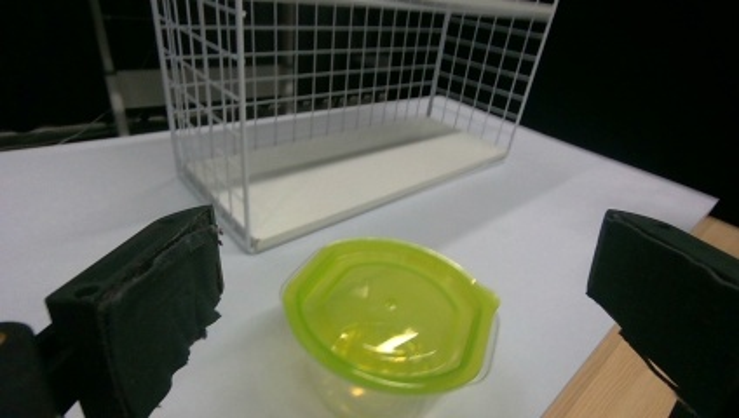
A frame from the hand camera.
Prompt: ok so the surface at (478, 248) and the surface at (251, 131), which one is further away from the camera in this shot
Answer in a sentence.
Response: The surface at (251, 131) sits farther back.

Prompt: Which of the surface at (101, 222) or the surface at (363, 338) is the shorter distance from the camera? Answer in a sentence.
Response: That would be the surface at (363, 338).

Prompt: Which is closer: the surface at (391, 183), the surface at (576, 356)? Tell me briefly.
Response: The surface at (576, 356), it seems.

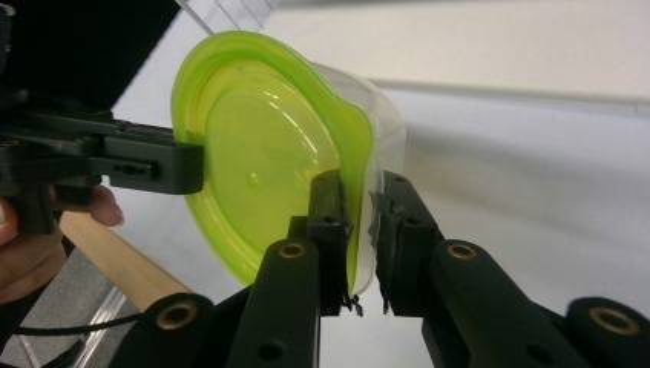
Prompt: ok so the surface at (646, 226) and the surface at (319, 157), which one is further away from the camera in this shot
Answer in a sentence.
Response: The surface at (646, 226) sits farther back.

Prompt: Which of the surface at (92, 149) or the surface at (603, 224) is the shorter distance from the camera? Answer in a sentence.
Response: That would be the surface at (92, 149).

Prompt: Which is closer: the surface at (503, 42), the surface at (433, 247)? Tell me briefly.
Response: The surface at (433, 247), it seems.

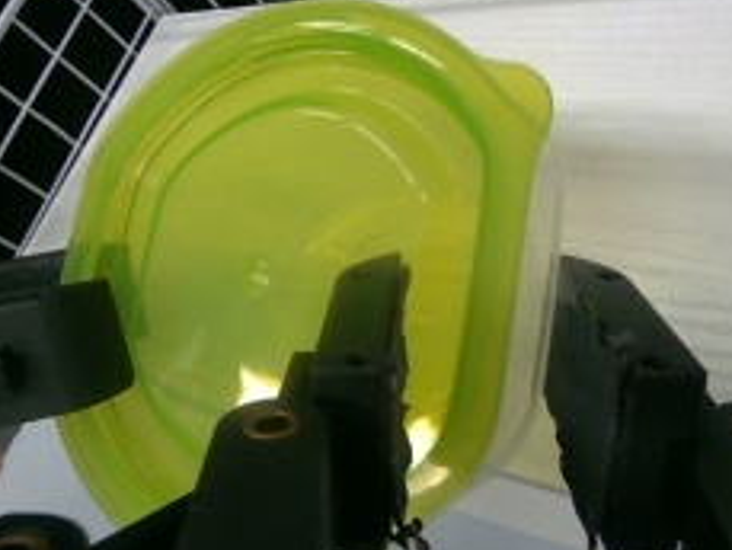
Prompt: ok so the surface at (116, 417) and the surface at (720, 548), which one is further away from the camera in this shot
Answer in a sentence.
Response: The surface at (116, 417) sits farther back.

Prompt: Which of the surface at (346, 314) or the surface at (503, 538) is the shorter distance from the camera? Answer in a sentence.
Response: That would be the surface at (346, 314).

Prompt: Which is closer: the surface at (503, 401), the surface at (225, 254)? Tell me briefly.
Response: The surface at (503, 401), it seems.

